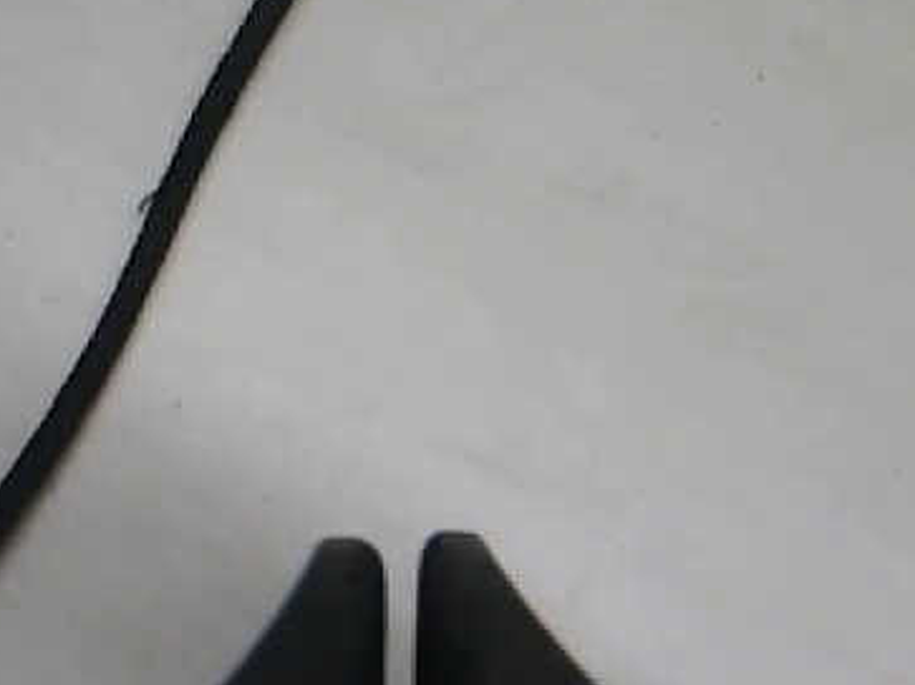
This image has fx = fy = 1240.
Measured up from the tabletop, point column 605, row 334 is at 0.0 inches.
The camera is 9.3 inches above the tabletop.
